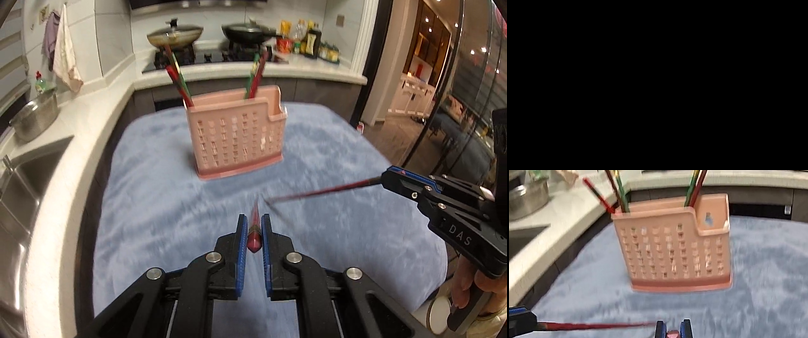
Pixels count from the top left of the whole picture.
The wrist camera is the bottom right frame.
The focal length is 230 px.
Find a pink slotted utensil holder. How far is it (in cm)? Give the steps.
Pixel: (676, 253)
Edges: (621, 249), (729, 240)
Apparent size = √((729 − 621)² + (249 − 240)²) = 108 px
Real size ≈ 18.0 cm
Distance = focal length × real size / apparent size = 230 × 18.0 / 108 = 38.3 cm
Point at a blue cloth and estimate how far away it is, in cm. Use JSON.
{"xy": [801, 319], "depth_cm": 30.2}
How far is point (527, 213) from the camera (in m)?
0.80
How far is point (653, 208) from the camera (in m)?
0.39
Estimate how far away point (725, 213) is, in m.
0.37
